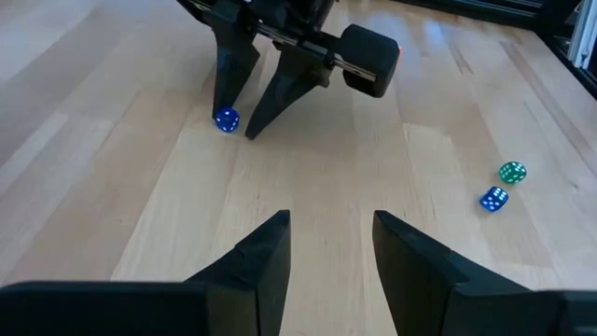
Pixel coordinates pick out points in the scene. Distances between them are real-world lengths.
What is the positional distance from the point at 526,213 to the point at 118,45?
1.320 ft

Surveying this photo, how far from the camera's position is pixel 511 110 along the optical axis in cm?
35.2

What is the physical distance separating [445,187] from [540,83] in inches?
11.56

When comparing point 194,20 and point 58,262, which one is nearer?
point 58,262

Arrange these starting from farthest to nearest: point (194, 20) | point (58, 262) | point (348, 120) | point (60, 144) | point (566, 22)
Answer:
point (566, 22)
point (194, 20)
point (348, 120)
point (60, 144)
point (58, 262)

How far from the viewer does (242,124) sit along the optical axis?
254 millimetres

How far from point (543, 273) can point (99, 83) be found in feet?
1.241

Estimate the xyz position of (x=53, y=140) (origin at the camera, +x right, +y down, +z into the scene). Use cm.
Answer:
(-17.3, -2.2, 20.9)

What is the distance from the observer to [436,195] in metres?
0.244

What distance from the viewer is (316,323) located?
0.548ft

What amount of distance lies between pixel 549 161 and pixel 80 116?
0.428 metres

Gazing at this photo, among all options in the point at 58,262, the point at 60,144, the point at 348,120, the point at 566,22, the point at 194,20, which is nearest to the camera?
the point at 58,262

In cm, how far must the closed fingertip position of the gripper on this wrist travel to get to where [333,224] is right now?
10.2

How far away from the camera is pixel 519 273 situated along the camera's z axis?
21.3cm

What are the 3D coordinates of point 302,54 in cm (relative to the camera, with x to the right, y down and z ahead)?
(0.1, -9.0, 23.2)

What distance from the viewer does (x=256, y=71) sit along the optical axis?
1.007 feet

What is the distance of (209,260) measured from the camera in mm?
178

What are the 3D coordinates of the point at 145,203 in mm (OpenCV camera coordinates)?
(-99, 21, 192)

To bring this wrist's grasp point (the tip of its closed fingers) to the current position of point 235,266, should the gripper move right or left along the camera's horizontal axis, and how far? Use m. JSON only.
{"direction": "left", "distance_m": 0.024}

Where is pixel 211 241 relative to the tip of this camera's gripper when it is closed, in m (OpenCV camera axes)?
(-0.065, 0.024, 0.076)

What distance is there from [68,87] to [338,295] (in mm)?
263

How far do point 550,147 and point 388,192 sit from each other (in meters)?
0.219

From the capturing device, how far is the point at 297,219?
20.6 centimetres

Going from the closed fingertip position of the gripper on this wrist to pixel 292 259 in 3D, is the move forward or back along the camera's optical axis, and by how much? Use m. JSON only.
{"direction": "forward", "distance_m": 0.079}

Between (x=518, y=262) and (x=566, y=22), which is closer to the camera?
(x=518, y=262)

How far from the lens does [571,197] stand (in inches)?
10.79

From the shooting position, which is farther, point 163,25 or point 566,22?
point 566,22
